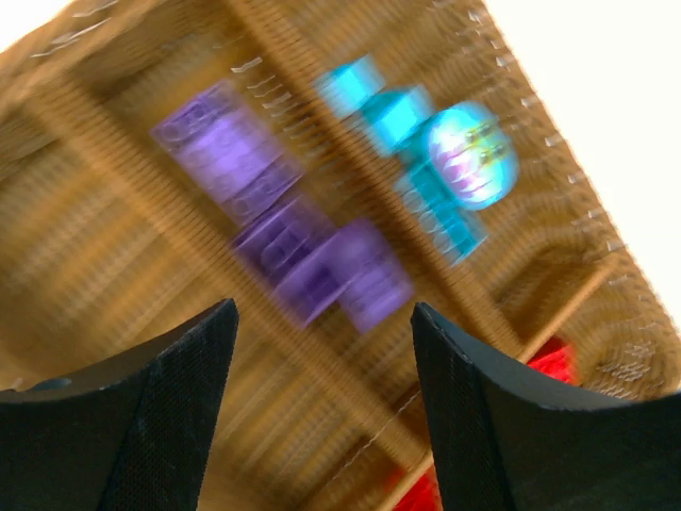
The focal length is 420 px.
The separation between the fingertips and the purple brick @ (379, 287) measures 96 mm.
Ignoring sideways offset, the wicker tray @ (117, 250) is ahead of the fingertips along the approach axis by 55 mm.
